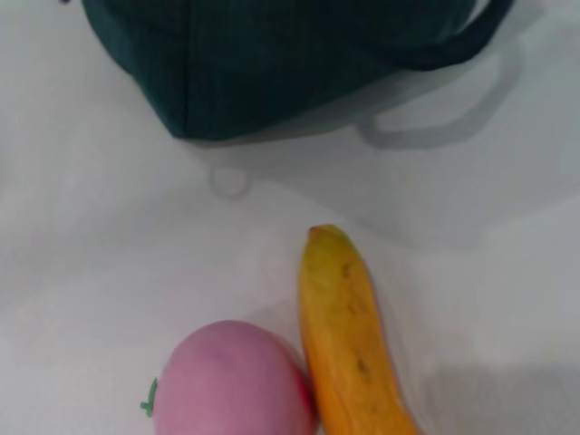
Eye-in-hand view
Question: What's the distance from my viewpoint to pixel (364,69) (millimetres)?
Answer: 316

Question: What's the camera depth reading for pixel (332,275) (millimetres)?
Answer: 255

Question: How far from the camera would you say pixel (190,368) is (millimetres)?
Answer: 224

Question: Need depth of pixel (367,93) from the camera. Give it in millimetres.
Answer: 369

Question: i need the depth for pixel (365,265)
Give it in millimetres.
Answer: 300

